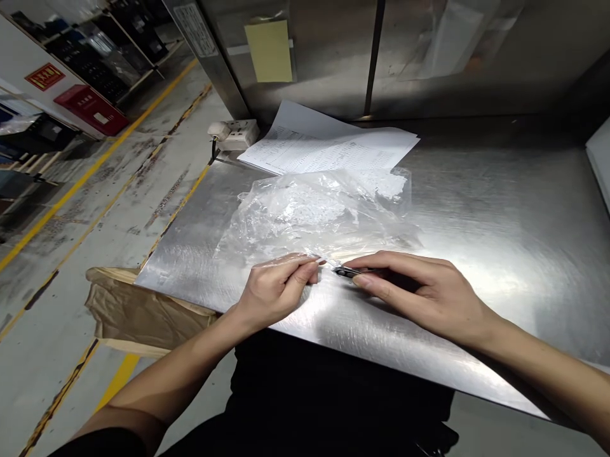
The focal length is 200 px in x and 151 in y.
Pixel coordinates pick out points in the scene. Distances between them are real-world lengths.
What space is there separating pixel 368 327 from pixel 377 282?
0.105m

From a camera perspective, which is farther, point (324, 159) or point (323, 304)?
point (324, 159)

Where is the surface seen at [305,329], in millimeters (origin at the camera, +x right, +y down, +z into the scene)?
(-1, 176, 266)

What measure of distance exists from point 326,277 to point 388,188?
0.705 feet

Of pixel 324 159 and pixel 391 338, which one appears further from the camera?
pixel 324 159

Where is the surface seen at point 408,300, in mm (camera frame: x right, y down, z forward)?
(91, 86, 192)

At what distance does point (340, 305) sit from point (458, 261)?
173mm

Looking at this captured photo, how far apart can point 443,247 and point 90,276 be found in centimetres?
85.4

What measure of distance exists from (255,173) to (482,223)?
1.321 feet

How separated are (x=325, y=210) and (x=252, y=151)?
0.849 ft

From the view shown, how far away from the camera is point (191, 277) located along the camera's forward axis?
0.323 m

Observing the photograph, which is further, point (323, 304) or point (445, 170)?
point (445, 170)

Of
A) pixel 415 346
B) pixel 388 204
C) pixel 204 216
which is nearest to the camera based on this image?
pixel 415 346

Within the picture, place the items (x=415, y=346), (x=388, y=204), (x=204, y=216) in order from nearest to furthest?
1. (x=415, y=346)
2. (x=388, y=204)
3. (x=204, y=216)

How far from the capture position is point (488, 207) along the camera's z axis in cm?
31.5

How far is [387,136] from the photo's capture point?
1.303 ft

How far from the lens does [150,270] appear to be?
13.33 inches

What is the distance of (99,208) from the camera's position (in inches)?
64.89

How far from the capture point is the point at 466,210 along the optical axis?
1.039 feet

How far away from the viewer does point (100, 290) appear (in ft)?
1.671

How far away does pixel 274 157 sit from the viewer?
417mm

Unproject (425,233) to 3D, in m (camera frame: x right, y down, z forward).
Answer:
(0.169, 0.008, 0.305)

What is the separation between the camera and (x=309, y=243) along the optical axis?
12.37 inches
